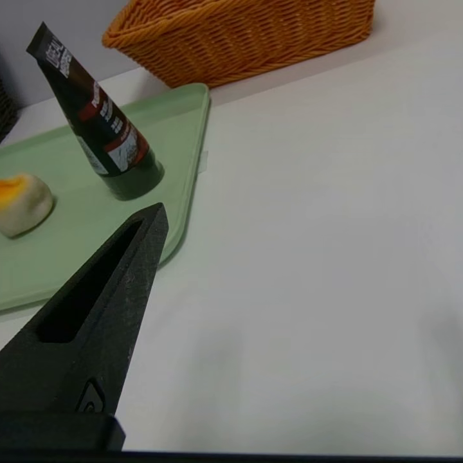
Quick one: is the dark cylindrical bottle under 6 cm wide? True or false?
true
